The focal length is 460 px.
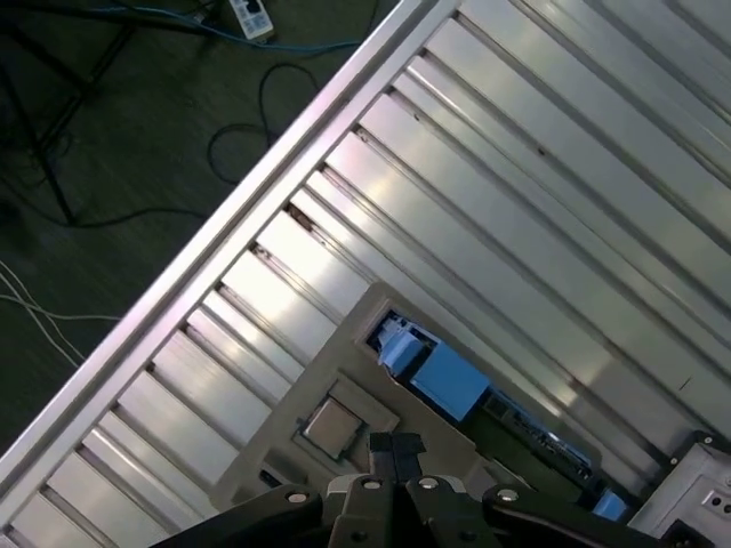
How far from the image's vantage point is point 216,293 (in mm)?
344

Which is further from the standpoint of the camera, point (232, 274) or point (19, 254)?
point (19, 254)

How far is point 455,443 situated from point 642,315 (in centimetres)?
17.5

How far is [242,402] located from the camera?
13.41 inches

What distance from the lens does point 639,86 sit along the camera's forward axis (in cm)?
35.3

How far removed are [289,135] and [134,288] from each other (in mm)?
1003

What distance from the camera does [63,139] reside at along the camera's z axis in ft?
3.868

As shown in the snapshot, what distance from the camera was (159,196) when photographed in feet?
3.889

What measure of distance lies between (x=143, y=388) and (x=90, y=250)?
101.6 cm

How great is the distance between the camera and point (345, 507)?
102 mm

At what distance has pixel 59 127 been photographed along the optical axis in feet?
3.794

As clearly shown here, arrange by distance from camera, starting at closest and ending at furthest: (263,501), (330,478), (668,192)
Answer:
(263,501)
(330,478)
(668,192)

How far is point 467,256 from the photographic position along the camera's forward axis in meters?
0.347

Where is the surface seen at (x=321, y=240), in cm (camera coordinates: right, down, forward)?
(-3.2, -3.0, 35.1)

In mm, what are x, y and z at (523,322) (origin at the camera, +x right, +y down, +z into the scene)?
(123, 33, 345)

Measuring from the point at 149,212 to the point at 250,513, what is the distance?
4.036 ft

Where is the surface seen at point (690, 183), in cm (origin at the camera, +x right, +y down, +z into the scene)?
(25.6, -7.5, 35.0)

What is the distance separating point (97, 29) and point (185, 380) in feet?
4.063

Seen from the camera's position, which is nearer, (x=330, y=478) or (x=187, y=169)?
(x=330, y=478)

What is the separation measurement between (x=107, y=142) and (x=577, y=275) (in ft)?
4.052

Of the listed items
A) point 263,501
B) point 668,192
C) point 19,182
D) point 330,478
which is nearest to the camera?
point 263,501

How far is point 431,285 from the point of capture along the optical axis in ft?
1.133

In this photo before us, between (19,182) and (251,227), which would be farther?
(19,182)
